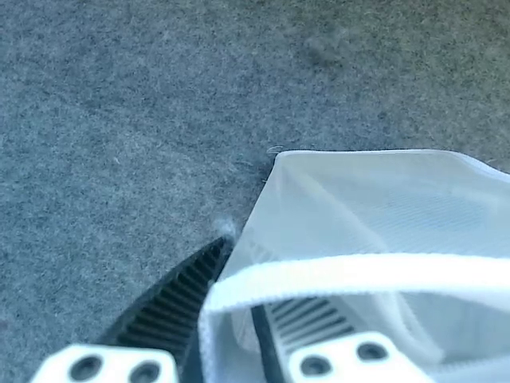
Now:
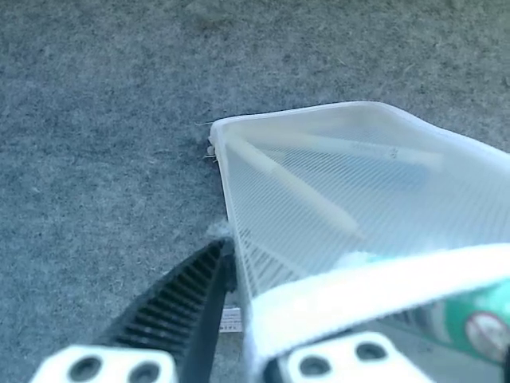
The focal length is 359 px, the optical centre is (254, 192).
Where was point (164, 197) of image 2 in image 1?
[233, 206]
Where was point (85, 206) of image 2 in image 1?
[157, 190]
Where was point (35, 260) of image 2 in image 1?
[94, 226]
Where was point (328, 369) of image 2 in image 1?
on the gripper
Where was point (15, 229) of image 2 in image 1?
[85, 190]
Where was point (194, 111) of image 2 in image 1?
[284, 136]
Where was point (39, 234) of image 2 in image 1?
[106, 202]
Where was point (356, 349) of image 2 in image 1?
on the gripper
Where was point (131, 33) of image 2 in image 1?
[247, 45]
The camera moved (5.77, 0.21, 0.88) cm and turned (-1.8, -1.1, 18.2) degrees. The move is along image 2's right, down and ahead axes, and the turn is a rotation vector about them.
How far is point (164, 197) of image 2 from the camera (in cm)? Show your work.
In image 1: (233, 206)
Lens distortion: small
Corrected for the turn = (233, 206) rotated by (1.8, 1.1, -18.2) degrees = (243, 200)
Disparity in x = 243 - 164 = 79 px
Pixels from centre = 243 - 254 = -11 px
Depth = (focal length * move right - pixels from centre * move ahead) / disparity = (359 * 5.77 - (-11) * 0.88) / 79 = (2071.43 - (-9.68)) / 79 = 2081.11 / 79 = 26.3 cm
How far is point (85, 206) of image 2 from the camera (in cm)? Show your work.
In image 1: (157, 190)
Lens distortion: small
Corrected for the turn = (157, 190) rotated by (1.8, 1.1, -18.2) degrees = (167, 208)
Disparity in x = 167 - 85 = 82 px
Pixels from centre = 167 - 254 = -87 px
Depth = (focal length * move right - pixels from centre * move ahead) / disparity = (359 * 5.77 - (-87) * 0.88) / 82 = (2071.43 - (-76.56)) / 82 = 2147.99 / 82 = 26.2 cm
